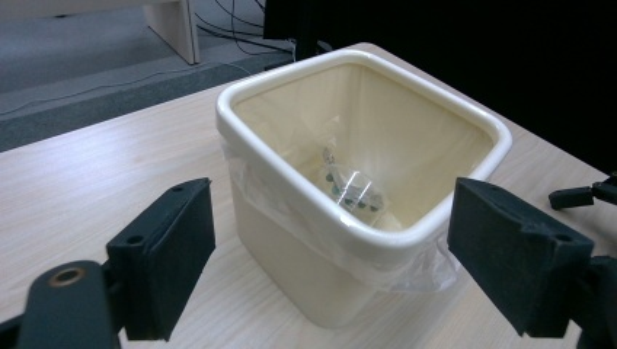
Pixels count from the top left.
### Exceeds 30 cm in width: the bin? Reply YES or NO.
NO

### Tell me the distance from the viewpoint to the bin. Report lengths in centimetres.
31.0 cm

